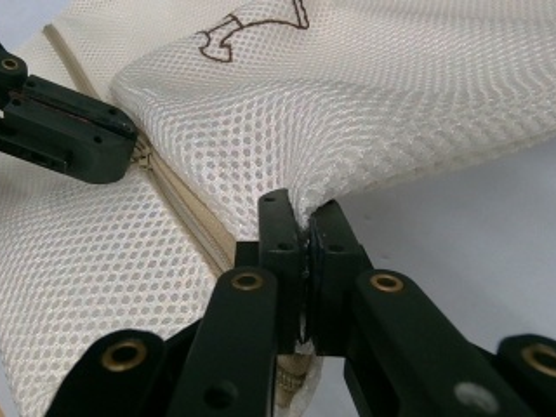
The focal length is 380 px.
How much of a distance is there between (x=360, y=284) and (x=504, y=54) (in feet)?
0.520

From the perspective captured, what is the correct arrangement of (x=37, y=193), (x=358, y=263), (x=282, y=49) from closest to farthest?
(x=358, y=263) → (x=37, y=193) → (x=282, y=49)

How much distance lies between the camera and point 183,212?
0.132 m

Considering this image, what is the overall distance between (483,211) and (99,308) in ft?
0.550

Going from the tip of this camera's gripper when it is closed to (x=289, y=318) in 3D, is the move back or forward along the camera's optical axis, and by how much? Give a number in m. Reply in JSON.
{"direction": "back", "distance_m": 0.033}

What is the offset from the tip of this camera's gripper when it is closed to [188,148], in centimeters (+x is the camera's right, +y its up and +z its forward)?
(-3.5, 2.7, 1.6)

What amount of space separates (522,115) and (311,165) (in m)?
0.066

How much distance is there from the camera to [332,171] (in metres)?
0.101

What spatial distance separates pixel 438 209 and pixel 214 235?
0.117 m

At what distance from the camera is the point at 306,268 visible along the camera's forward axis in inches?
3.34

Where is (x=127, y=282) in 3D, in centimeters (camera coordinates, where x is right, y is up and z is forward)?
(-4.7, -2.3, 11.6)

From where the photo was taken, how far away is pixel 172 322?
0.105 metres

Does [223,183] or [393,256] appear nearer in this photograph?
[223,183]

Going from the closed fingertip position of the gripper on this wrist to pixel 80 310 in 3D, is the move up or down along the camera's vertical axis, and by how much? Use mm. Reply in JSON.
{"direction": "down", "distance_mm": 24}

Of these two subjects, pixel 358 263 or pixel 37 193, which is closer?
pixel 358 263

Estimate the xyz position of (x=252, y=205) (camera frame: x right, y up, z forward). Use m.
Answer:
(-0.008, 0.001, 0.115)

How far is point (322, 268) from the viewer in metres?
0.079

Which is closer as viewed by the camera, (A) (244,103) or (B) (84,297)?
(B) (84,297)

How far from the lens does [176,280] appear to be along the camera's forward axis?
0.114 metres

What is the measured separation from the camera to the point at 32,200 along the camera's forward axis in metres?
0.159

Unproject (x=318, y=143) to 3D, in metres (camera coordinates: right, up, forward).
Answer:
(0.012, 0.019, 0.109)

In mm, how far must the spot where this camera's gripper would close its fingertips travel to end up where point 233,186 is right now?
23

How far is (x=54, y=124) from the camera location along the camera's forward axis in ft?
0.340

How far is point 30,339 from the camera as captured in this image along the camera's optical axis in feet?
0.357

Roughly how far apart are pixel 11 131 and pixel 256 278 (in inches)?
3.50

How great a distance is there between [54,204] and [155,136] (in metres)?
0.053

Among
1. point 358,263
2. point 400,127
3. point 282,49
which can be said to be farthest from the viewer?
point 282,49
